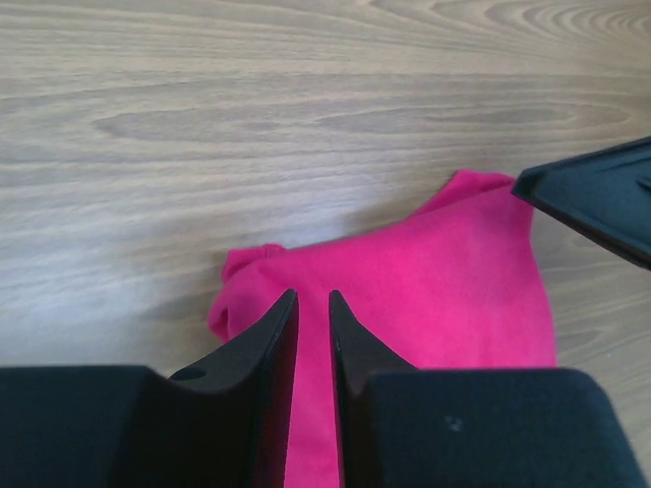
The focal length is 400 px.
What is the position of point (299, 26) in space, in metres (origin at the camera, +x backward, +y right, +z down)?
(-0.227, -0.017, -0.128)

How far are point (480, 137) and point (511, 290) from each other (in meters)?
0.105

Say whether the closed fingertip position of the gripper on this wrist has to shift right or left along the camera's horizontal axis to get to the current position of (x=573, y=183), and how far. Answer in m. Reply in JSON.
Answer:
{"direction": "right", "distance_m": 0.108}

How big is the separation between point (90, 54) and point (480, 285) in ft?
0.786

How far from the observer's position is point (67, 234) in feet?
0.595

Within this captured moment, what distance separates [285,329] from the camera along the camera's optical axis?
0.104m

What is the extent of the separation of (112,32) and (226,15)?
0.058 meters

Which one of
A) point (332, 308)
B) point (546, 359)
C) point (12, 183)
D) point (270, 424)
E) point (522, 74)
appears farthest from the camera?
point (522, 74)

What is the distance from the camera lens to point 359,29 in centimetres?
24.1

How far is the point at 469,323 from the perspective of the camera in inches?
9.18

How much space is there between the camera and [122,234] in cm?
19.0

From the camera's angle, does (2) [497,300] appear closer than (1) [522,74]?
Yes

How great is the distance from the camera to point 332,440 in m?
0.202

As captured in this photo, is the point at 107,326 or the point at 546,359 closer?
the point at 107,326

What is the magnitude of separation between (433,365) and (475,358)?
29 mm

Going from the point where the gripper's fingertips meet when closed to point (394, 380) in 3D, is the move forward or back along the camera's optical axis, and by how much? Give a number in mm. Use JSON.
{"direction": "back", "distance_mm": 116}

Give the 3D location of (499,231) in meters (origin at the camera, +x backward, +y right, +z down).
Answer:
(-0.245, 0.106, -0.011)

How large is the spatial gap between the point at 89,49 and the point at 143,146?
0.051m

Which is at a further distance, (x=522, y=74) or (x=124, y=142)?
(x=522, y=74)

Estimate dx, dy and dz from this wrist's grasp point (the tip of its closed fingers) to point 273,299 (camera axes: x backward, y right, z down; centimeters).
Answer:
(-4.4, -2.1, 0.8)

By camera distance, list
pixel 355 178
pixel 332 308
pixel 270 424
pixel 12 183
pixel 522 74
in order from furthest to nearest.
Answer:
pixel 522 74
pixel 355 178
pixel 12 183
pixel 332 308
pixel 270 424

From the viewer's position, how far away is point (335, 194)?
0.230 meters

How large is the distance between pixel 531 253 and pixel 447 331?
3.26 inches

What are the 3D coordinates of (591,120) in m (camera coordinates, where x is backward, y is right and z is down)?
(-0.311, 0.208, -0.102)

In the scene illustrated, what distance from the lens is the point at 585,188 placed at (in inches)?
6.43

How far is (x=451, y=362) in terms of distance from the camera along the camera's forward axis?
0.229 metres

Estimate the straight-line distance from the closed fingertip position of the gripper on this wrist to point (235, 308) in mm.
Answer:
53
